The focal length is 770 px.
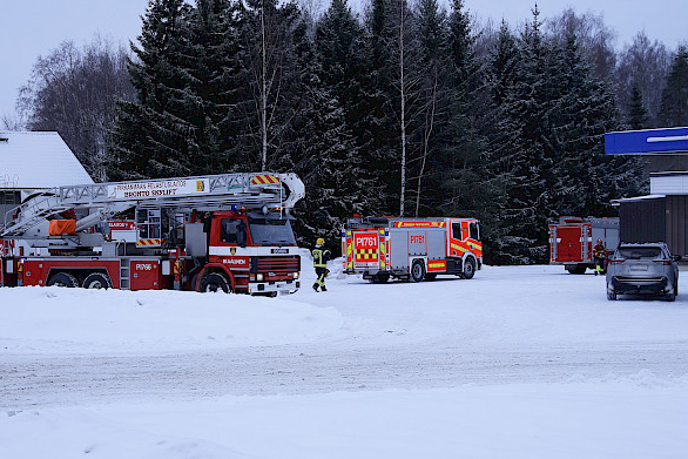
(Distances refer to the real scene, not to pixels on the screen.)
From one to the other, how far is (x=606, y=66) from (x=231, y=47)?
47.5 meters

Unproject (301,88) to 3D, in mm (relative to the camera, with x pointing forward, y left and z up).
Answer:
(41753, 2323, 7642)

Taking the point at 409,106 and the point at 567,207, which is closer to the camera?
the point at 409,106

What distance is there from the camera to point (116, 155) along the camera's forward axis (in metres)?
37.9

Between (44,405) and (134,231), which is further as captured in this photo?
(134,231)

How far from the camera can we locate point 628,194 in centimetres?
5385

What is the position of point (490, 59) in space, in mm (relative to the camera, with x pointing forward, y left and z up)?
(54324, -10341, 12034)

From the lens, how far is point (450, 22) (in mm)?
50449

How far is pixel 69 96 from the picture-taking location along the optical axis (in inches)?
2570

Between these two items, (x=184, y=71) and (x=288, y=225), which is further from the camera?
(x=184, y=71)

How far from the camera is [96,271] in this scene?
21263mm

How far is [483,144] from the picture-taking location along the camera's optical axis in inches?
1757

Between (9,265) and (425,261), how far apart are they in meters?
16.8

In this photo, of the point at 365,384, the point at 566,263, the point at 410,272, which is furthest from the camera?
the point at 566,263

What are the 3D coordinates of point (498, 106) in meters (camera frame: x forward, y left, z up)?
(51.78, -10.42, 8.32)

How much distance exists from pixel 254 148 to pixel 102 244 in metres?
17.9

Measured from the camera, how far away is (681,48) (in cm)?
6976

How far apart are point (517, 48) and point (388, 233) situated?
27.0 meters

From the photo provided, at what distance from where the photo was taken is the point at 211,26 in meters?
39.0

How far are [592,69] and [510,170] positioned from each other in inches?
411

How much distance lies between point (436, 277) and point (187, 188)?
19110mm

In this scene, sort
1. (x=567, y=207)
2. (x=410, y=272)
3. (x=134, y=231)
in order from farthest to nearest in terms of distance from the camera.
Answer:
(x=567, y=207), (x=410, y=272), (x=134, y=231)

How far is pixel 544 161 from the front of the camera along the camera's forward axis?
51328 mm
